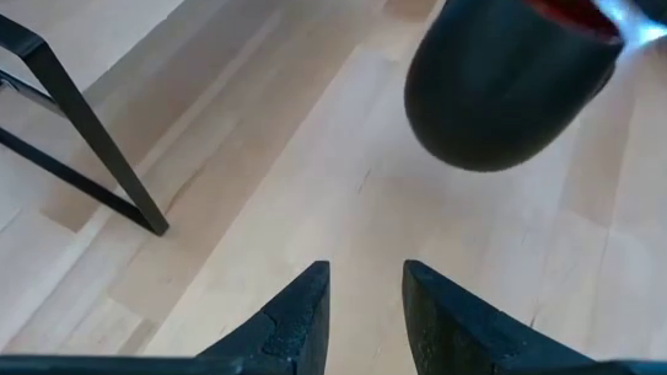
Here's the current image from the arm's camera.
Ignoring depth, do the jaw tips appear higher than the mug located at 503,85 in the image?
no

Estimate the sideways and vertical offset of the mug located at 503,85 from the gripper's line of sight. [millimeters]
78 mm to the right / 44 mm up

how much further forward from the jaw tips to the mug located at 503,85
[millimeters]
about 112 mm

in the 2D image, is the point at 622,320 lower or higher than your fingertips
lower

